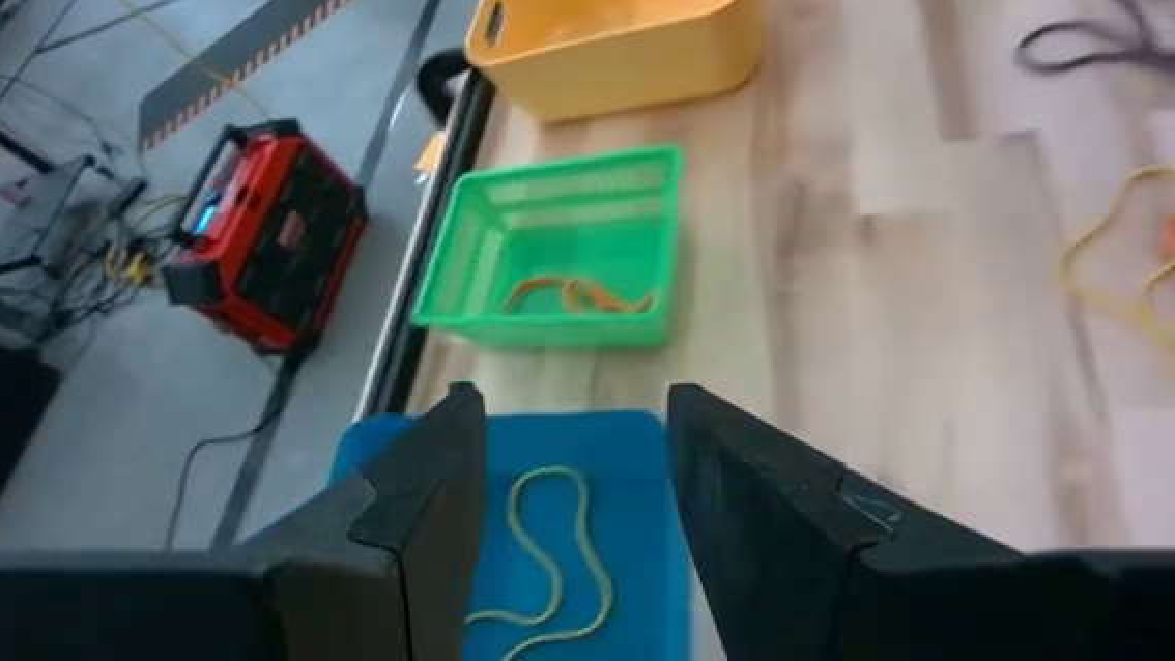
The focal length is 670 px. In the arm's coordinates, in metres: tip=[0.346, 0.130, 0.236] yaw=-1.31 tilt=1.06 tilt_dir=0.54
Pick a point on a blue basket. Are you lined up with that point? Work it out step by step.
Blue basket: at (610, 444)
Spot straight below the gripper: (798, 645)
Offset right in the picture ≈ -0.061 m
Offset up in the picture ≈ 0.088 m
Picture right, in the arm's axes = (cos(yaw), sin(yaw)) = (cos(-1.31), sin(-1.31)) = (0.258, -0.966)
Picture up, in the arm's axes = (-sin(yaw), cos(yaw)) = (0.966, 0.258)
Move = offset right × picture right + offset up × picture up = -0.061 × (0.258, -0.966) + 0.088 × (0.966, 0.258) = (0.069, 0.082) m
Goal = tip + move = (0.346, 0.130) + (0.069, 0.082) = (0.415, 0.212) m
Distance to move = √(0.069² + 0.082²) = 0.107 m
Lined up (within 0.02 m)? 0.107 ≥ 0.02, so no
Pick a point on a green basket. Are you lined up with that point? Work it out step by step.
Green basket: at (564, 218)
Spot straight below the gripper: (798, 645)
Offset right in the picture ≈ -0.082 m
Offset up in the picture ≈ 0.258 m
Picture right, in the arm's axes = (cos(yaw), sin(yaw)) = (cos(-1.31), sin(-1.31)) = (0.258, -0.966)
Picture up, in the arm's axes = (-sin(yaw), cos(yaw)) = (0.966, 0.258)
Move = offset right × picture right + offset up × picture up = -0.082 × (0.258, -0.966) + 0.258 × (0.966, 0.258) = (0.228, 0.146) m
Goal = tip + move = (0.346, 0.130) + (0.228, 0.146) = (0.574, 0.276) m
Distance to move = √(0.228² + 0.146²) = 0.271 m
Lined up (within 0.02 m)? 0.271 ≥ 0.02, so no
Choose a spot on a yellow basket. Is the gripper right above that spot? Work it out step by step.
Yellow basket: at (620, 46)
Spot straight below the gripper: (798, 645)
Offset right in the picture ≈ -0.015 m
Offset up in the picture ≈ 0.329 m
Picture right, in the arm's axes = (cos(yaw), sin(yaw)) = (cos(-1.31), sin(-1.31)) = (0.258, -0.966)
Picture up, in the arm's axes = (-sin(yaw), cos(yaw)) = (0.966, 0.258)
Move = offset right × picture right + offset up × picture up = -0.015 × (0.258, -0.966) + 0.329 × (0.966, 0.258) = (0.314, 0.099) m
Goal = tip + move = (0.346, 0.130) + (0.314, 0.099) = (0.660, 0.229) m
Distance to move = √(0.314² + 0.099²) = 0.329 m
Lined up (within 0.02 m)? 0.329 ≥ 0.02, so no
